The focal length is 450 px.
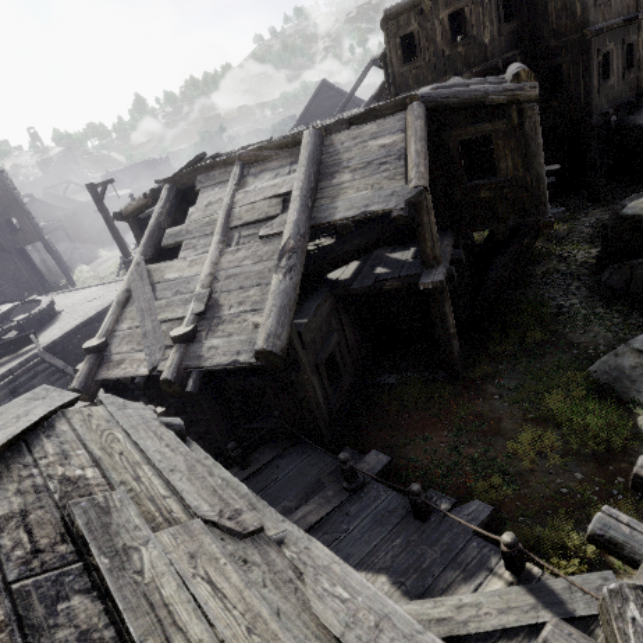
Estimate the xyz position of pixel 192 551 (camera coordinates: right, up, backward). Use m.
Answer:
(-0.87, -1.57, -2.91)

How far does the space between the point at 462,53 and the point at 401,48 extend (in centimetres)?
293

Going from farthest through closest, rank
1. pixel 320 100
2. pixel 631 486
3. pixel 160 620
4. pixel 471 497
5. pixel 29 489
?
pixel 320 100, pixel 471 497, pixel 631 486, pixel 29 489, pixel 160 620

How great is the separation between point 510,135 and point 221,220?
6.65 metres

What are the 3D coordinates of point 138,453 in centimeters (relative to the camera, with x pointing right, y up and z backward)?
(-164, -119, -396)

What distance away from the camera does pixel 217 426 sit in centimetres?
965

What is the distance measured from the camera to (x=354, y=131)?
10625 mm

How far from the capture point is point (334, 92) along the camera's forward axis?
152 ft

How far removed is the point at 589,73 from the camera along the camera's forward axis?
16.7 meters

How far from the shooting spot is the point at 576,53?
55.0ft

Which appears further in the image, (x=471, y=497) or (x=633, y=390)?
(x=633, y=390)

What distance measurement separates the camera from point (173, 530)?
307 cm

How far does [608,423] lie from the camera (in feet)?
24.4

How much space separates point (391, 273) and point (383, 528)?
537cm

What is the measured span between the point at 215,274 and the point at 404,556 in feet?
22.2

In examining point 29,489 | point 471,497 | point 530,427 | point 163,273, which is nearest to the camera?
point 29,489

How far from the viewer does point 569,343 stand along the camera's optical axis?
10.3 metres

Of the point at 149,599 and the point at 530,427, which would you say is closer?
the point at 149,599

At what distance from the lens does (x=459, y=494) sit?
722 centimetres

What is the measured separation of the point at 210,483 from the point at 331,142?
9.01m

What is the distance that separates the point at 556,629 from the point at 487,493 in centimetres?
519

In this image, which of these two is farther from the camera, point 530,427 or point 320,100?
point 320,100

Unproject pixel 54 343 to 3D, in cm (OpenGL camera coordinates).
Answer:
(-1030, -92, -1764)
